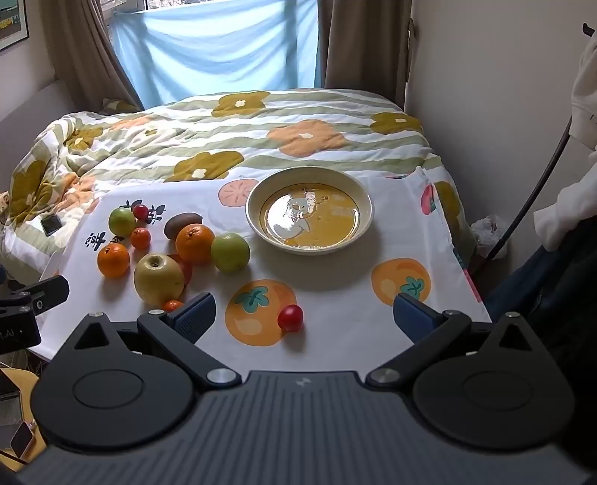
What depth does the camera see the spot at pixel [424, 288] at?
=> 36.0 cm
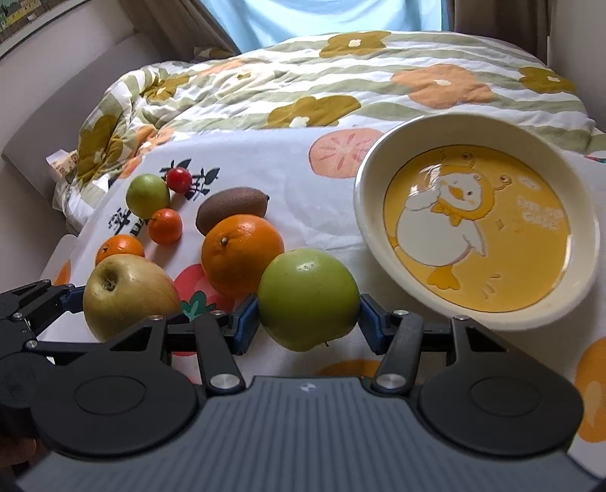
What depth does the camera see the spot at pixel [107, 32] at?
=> 98.9 cm
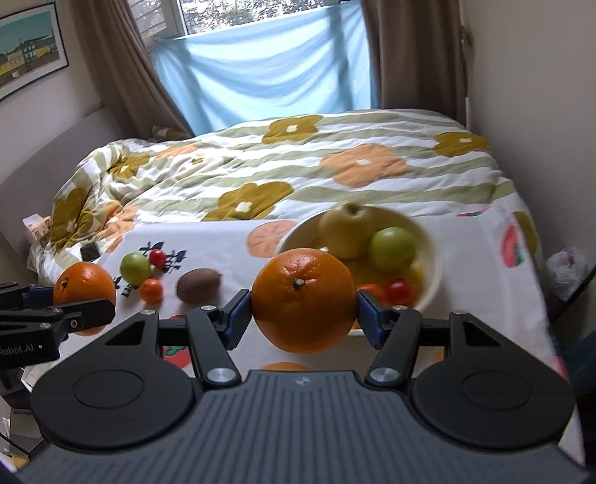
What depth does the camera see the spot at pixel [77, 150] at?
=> 113.1 cm
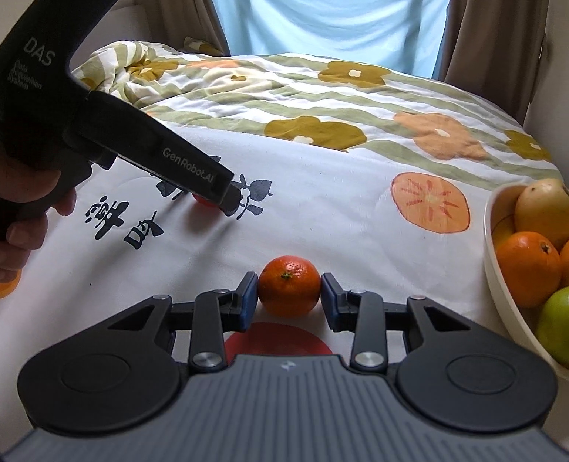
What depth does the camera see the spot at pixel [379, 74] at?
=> 90.7 cm
